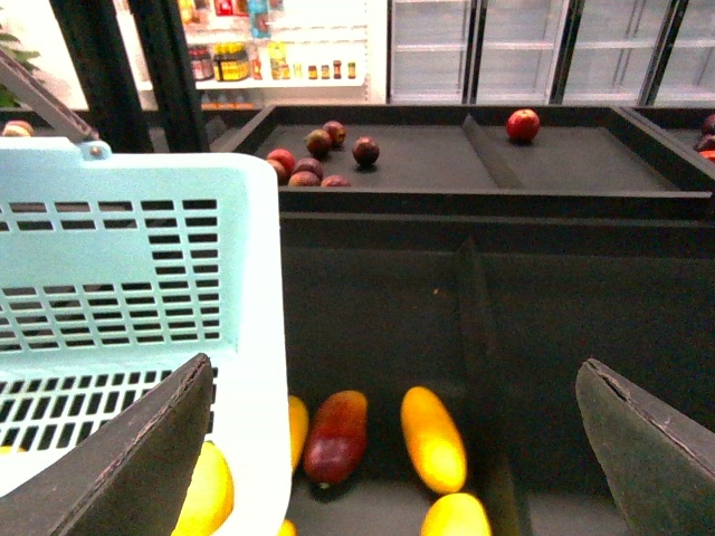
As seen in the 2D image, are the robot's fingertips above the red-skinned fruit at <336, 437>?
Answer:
Yes.
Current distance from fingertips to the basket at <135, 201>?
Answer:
297 mm.
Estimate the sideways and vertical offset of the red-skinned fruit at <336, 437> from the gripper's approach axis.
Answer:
31 mm to the left, 317 mm down.
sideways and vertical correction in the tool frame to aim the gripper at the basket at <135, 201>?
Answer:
174 mm to the left, 49 mm down.
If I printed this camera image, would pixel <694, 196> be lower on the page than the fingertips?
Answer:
No.
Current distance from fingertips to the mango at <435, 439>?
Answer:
419 mm.
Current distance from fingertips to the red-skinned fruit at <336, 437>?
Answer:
402 mm.
